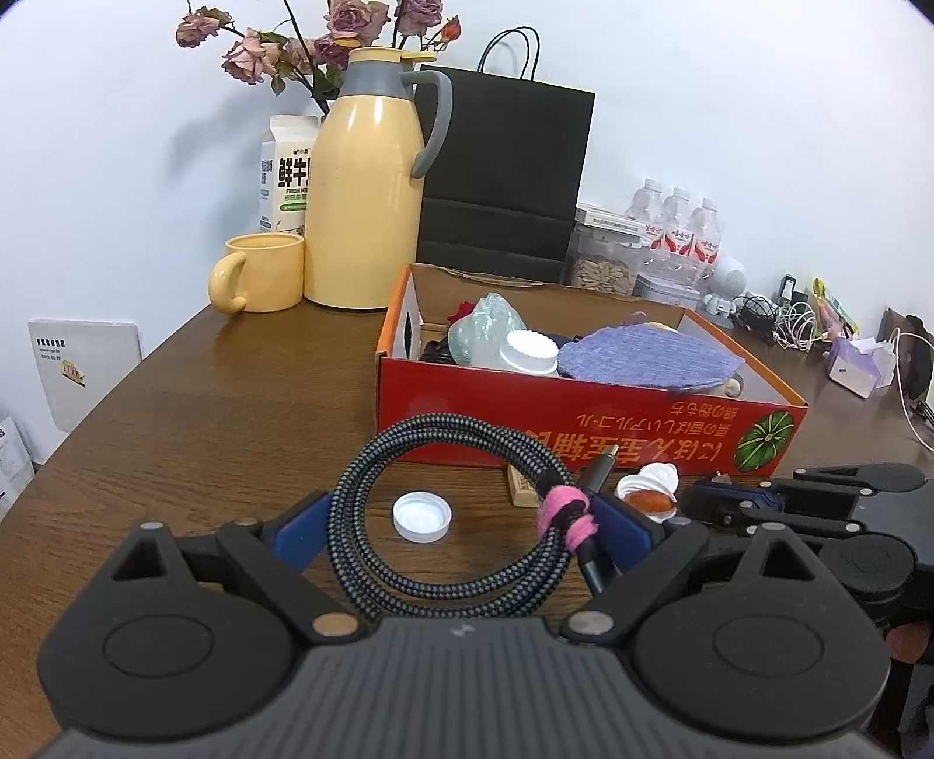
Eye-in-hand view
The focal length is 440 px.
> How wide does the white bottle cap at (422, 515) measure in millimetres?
31
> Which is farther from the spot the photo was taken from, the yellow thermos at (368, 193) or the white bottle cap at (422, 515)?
yellow thermos
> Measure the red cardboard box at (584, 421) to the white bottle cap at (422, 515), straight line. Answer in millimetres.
112
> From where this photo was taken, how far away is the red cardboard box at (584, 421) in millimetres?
257
